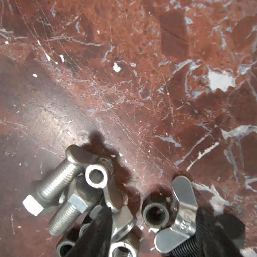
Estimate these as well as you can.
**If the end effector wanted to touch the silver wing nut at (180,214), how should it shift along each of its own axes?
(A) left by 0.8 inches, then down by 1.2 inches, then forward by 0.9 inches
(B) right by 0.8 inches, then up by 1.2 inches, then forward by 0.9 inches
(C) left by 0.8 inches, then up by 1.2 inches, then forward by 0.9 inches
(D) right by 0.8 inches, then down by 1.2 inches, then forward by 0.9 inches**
D

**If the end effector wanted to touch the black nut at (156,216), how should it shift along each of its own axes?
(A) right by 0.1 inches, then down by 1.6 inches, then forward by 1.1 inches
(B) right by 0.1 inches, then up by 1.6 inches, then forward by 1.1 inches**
A

